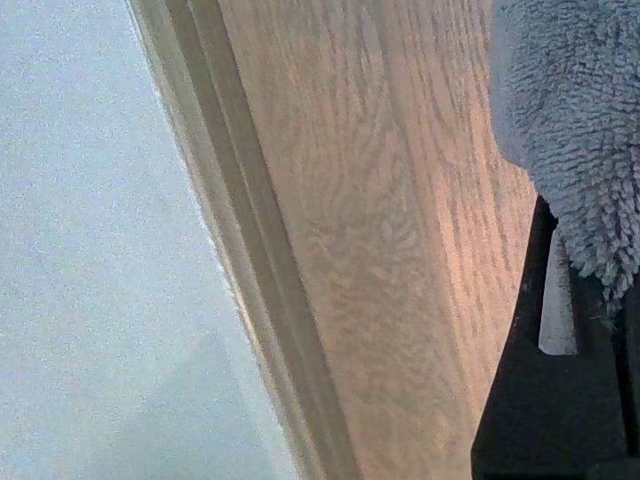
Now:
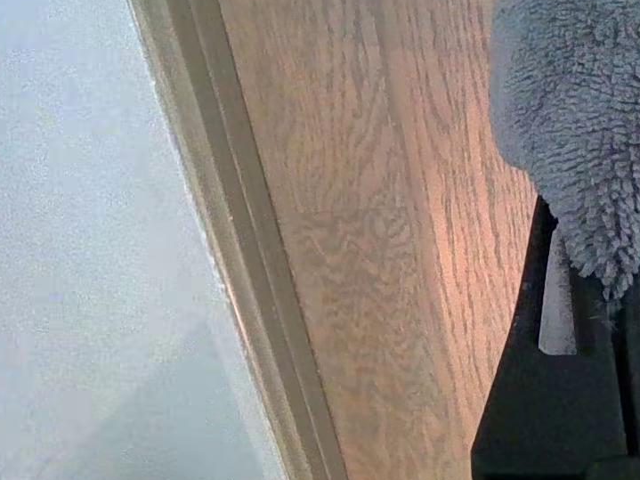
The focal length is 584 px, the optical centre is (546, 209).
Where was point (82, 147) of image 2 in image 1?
[88, 160]
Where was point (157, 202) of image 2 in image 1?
[165, 212]
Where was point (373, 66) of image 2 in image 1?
[376, 71]
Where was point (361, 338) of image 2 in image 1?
[371, 342]
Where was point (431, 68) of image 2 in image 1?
[433, 71]
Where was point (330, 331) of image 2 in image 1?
[340, 336]
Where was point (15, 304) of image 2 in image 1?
[26, 317]
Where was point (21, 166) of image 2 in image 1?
[29, 180]
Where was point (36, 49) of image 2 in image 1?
[41, 64]
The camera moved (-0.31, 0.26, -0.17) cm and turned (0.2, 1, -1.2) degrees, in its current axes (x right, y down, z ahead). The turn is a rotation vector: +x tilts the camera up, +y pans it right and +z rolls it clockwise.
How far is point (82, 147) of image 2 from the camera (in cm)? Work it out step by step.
Match in image 1: (88, 160)
Lens distortion: small
With the camera's turn undone = (88, 160) rotated by (-0.2, -1, 1.2) degrees = (73, 152)
Shift in x = 73 - 82 = -9 px, too small to triangulate
Estimated depth ~ 32.2 cm
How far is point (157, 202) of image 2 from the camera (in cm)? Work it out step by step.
Match in image 1: (165, 212)
Lens distortion: small
With the camera's turn undone = (165, 212) rotated by (-0.2, -1, 1.2) degrees = (150, 206)
Shift in x = 150 - 157 = -7 px, too small to triangulate
Estimated depth ~ 38.0 cm
